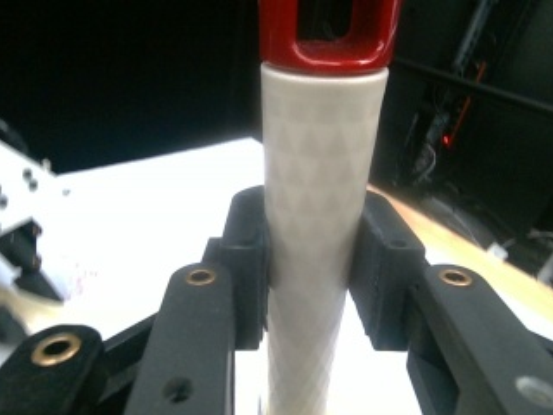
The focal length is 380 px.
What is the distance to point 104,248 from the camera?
1.183 feet

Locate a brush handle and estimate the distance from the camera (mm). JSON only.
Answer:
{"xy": [317, 215], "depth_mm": 80}

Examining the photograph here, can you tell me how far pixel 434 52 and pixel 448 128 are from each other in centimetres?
37.1

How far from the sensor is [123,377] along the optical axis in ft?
0.208

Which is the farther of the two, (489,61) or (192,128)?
(489,61)

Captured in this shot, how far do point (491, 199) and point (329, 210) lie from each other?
1906 mm

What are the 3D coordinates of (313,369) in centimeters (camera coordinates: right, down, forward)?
(1.1, 4.7, 11.0)

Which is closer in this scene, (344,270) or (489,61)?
(344,270)

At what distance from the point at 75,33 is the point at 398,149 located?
119.1 centimetres

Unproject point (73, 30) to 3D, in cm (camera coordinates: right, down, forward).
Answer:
(-50.0, -43.7, 91.7)

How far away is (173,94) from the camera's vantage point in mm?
1184

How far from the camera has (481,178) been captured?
1.756m

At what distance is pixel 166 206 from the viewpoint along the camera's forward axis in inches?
17.14

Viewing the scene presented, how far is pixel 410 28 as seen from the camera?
173.4cm

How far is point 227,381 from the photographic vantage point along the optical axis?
4.9 cm

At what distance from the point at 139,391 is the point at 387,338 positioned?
2.11 inches

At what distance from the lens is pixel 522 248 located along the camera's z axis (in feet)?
5.146

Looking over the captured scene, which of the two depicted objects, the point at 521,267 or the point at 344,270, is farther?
the point at 521,267
